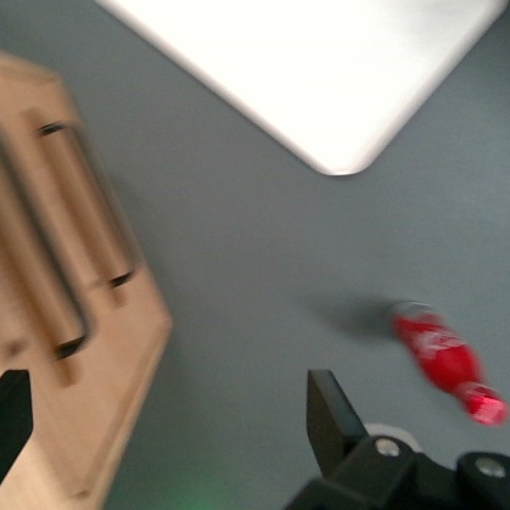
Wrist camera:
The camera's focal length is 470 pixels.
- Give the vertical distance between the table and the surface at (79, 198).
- Approximately 4.4 inches
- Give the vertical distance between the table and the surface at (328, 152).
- Approximately 0.0 inches
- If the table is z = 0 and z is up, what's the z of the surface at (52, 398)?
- Approximately 11.5 inches
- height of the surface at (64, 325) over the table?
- Approximately 10.4 inches
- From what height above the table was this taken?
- Approximately 22.2 inches
